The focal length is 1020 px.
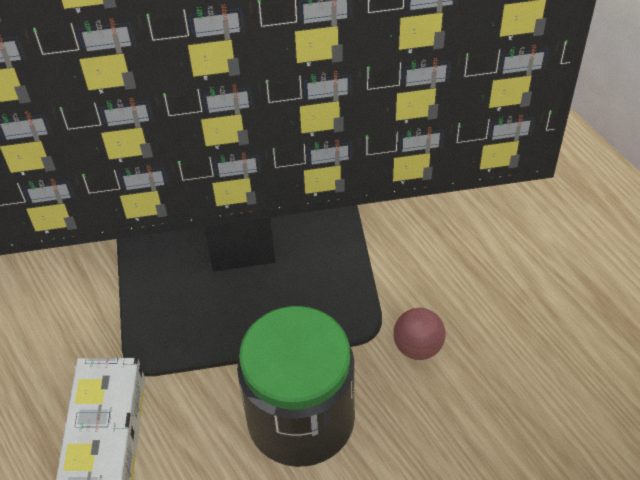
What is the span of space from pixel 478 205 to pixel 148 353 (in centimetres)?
32.8

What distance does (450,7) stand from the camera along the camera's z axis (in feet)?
2.223

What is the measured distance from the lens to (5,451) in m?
0.808

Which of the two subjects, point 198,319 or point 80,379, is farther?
point 198,319

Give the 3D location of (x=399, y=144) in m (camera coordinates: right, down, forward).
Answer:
(0.061, -0.073, 0.780)

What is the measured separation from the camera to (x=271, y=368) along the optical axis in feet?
2.368

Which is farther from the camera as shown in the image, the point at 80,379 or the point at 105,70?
the point at 80,379

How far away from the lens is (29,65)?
661mm

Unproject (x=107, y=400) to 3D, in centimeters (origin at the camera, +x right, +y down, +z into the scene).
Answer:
(-16.4, 12.4, 79.0)

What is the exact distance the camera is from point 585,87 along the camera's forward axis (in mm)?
1191

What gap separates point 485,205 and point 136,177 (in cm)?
33.9

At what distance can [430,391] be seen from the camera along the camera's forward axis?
0.829m

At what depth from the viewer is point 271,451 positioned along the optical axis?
77.8 cm

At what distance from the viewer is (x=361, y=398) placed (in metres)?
0.827

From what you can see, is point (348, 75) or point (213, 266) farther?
point (213, 266)

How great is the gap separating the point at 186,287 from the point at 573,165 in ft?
1.249

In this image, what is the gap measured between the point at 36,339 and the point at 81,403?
0.106m
